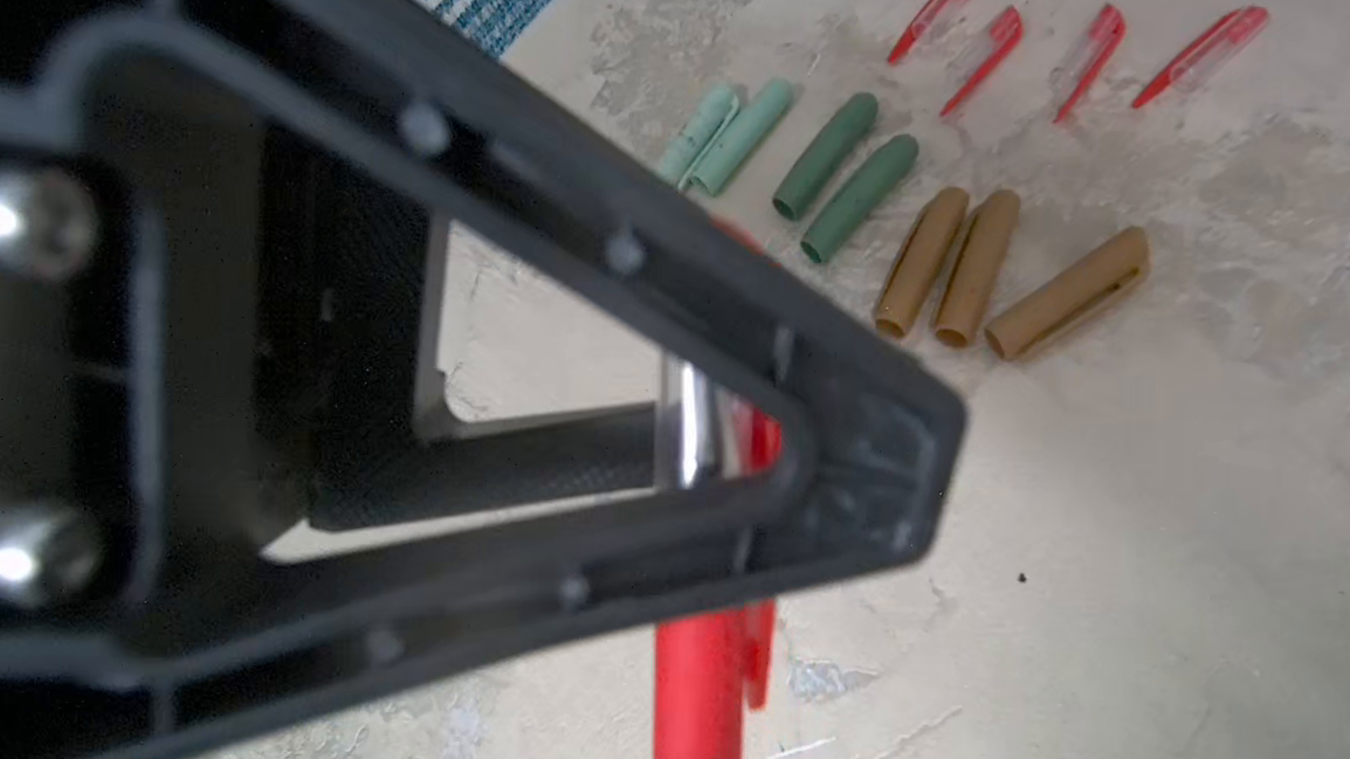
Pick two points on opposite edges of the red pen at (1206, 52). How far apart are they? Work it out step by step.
Actual span ≈ 5.5 cm
Edge pixels: (1139, 108), (1262, 8)
Apparent span = √((1262 - 1139)² + (108 - 8)²) = 159 px
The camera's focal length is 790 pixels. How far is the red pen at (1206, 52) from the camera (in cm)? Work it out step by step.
Depth = focal length × actual span / apparent span = 790 × 5.5 / 159 = 27.3 cm
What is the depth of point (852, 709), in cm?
25.0
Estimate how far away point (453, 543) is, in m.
0.07
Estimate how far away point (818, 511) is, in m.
0.07
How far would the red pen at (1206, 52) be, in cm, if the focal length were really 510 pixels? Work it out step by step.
Depth = focal length × actual span / apparent span = 510 × 5.5 / 159 = 17.6 cm
